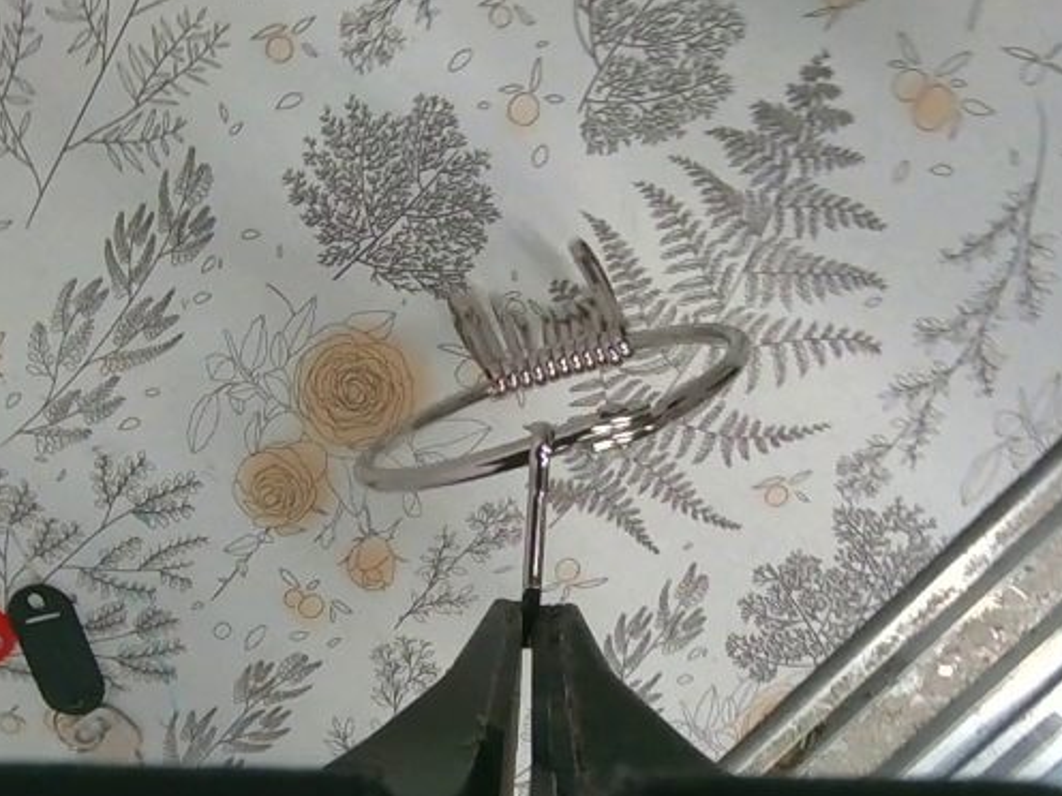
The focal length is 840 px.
Query: In the real world, how wide is the black tag at (56,651) in m?
Result: 0.022 meters
Query: What's the depth of the black tag at (56,651) in this frame in m?
Result: 0.281 meters
Query: how long is the thing, the black tag at (56,651)
Answer in m.
Result: 0.047 meters
